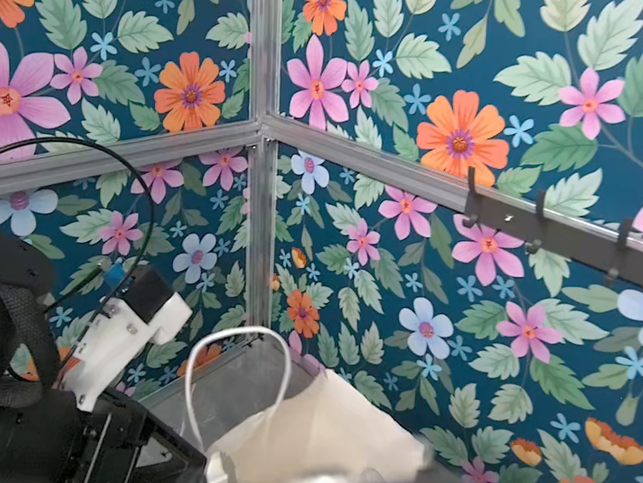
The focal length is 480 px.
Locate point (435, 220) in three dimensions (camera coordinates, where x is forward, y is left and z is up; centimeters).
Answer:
(64.6, -15.3, 2.8)

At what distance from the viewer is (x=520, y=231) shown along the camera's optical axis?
0.528 meters

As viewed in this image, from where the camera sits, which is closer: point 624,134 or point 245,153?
point 624,134

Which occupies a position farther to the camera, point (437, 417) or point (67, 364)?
point (437, 417)

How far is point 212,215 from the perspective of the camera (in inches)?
32.37

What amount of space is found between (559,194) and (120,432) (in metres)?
0.473

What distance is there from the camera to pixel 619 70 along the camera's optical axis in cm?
45.4

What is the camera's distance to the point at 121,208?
69.2cm

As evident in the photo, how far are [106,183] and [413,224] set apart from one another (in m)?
0.435

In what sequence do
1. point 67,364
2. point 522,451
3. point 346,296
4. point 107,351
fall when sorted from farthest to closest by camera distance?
1. point 346,296
2. point 522,451
3. point 67,364
4. point 107,351

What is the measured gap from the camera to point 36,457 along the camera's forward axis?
0.876 ft

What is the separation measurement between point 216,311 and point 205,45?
1.491 ft

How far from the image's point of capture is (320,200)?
0.783 m

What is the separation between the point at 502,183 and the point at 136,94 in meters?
0.491

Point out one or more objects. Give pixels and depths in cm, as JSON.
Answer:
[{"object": "bag", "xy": [323, 428], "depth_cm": 47.5}]

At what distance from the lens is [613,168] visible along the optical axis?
484 millimetres

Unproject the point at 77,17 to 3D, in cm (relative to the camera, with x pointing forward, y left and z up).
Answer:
(55.8, 29.6, 25.5)

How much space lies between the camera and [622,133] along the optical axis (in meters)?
0.468
